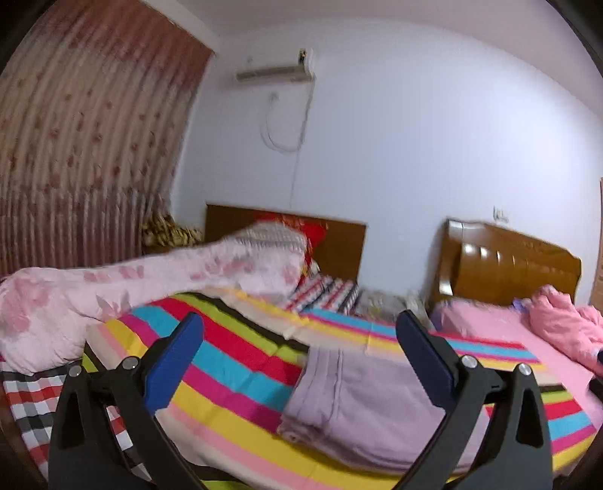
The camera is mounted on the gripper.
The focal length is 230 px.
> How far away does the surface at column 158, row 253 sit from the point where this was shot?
It's 175 centimetres away.
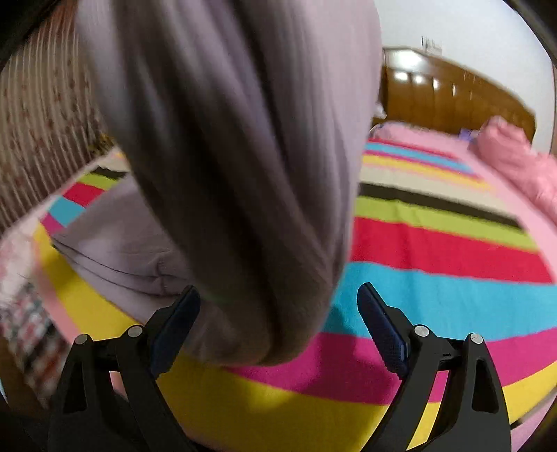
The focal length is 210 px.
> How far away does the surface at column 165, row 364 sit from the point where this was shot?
It's 6 centimetres away.
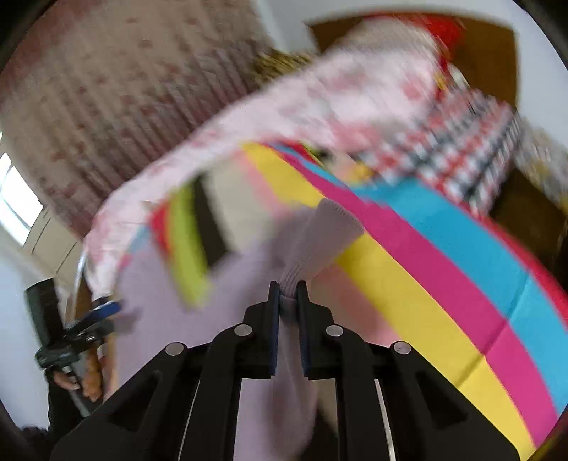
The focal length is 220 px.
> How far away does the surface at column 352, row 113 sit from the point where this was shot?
It's 58 centimetres away.
